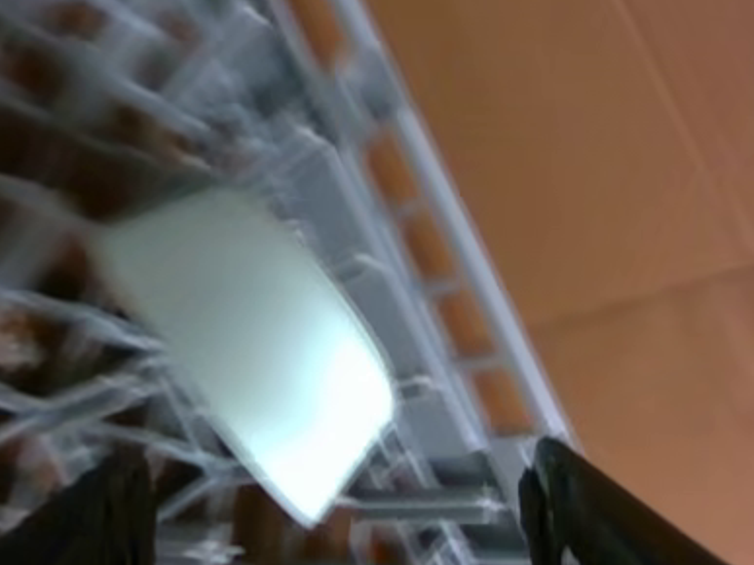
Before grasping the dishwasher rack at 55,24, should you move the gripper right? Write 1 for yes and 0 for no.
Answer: 0
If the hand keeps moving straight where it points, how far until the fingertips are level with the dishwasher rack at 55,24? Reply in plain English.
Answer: The forward distance from the fingertips along the gripper's axis to the dishwasher rack at 55,24 is 22.2 cm.
